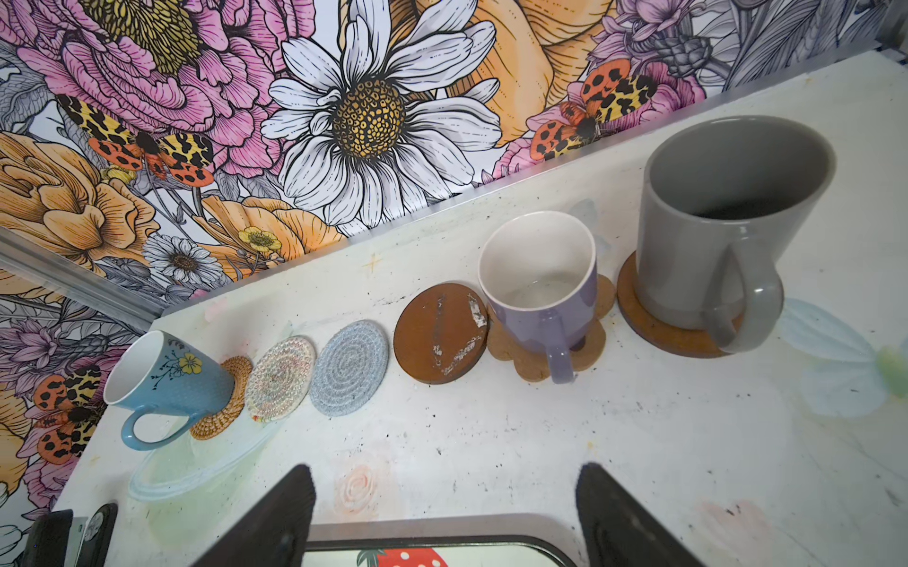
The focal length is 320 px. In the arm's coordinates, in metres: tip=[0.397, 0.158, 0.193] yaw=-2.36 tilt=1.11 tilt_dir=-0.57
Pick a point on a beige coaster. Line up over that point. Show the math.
Beige coaster: pixel (531, 365)
Where the gripper would land: (541, 511)
Error right in the picture ≈ 0.010 m, after correcting for the viewing angle (in raw pixels, the point is left of the landing spot)
Error up in the picture ≈ 0.105 m
Picture right, in the arm's axes = (cos(yaw), sin(yaw)) = (cos(-2.36), sin(-2.36)) = (-0.710, -0.704)
Picture up, in the arm's axes = (-sin(yaw), cos(yaw)) = (0.704, -0.710)
Move = error right × picture right + error up × picture up = 0.010 × (-0.710, -0.704) + 0.105 × (0.704, -0.710) = (0.067, -0.082) m
Target = tip + move = (0.397, 0.158) + (0.067, -0.082) = (0.464, 0.076) m
Distance to move = √(0.067² + (-0.082)²) = 0.106 m
Lined up already (within 0.02 m)? 0.106 ≥ 0.02, so no
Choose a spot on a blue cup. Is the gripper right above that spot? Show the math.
Blue cup: pixel (165, 379)
Where the gripper would land: (541, 511)
Error right in the picture ≈ -0.371 m
Error up in the picture ≈ 0.122 m
Picture right, in the arm's axes = (cos(yaw), sin(yaw)) = (cos(-2.36), sin(-2.36)) = (-0.710, -0.704)
Picture up, in the arm's axes = (-sin(yaw), cos(yaw)) = (0.704, -0.710)
Move = error right × picture right + error up × picture up = -0.371 × (-0.710, -0.704) + 0.122 × (0.704, -0.710) = (0.349, 0.175) m
Target = tip + move = (0.397, 0.158) + (0.349, 0.175) = (0.746, 0.333) m
Distance to move = √(0.349² + 0.175²) = 0.390 m
Lined up (within 0.02 m)? 0.390 ≥ 0.02, so no
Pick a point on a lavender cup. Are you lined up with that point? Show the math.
Lavender cup: pixel (537, 258)
Where the gripper would land: (541, 511)
Error right in the picture ≈ 0.036 m
Error up in the picture ≈ 0.180 m
Picture right, in the arm's axes = (cos(yaw), sin(yaw)) = (cos(-2.36), sin(-2.36)) = (-0.710, -0.704)
Picture up, in the arm's axes = (-sin(yaw), cos(yaw)) = (0.704, -0.710)
Move = error right × picture right + error up × picture up = 0.036 × (-0.710, -0.704) + 0.180 × (0.704, -0.710) = (0.101, -0.153) m
Target = tip + move = (0.397, 0.158) + (0.101, -0.153) = (0.498, 0.005) m
Distance to move = √(0.101² + (-0.153)²) = 0.183 m
Lined up (within 0.02 m)? 0.183 ≥ 0.02, so no
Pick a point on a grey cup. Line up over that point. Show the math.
Grey cup: pixel (739, 176)
Where the gripper would land: (541, 511)
Error right in the picture ≈ 0.170 m
Error up in the picture ≈ 0.165 m
Picture right, in the arm's axes = (cos(yaw), sin(yaw)) = (cos(-2.36), sin(-2.36)) = (-0.710, -0.704)
Picture up, in the arm's axes = (-sin(yaw), cos(yaw)) = (0.704, -0.710)
Move = error right × picture right + error up × picture up = 0.170 × (-0.710, -0.704) + 0.165 × (0.704, -0.710) = (-0.005, -0.237) m
Target = tip + move = (0.397, 0.158) + (-0.005, -0.237) = (0.392, -0.079) m
Distance to move = √((-0.005)² + (-0.237)²) = 0.237 m
Lined up already (within 0.02 m)? 0.237 ≥ 0.02, so no
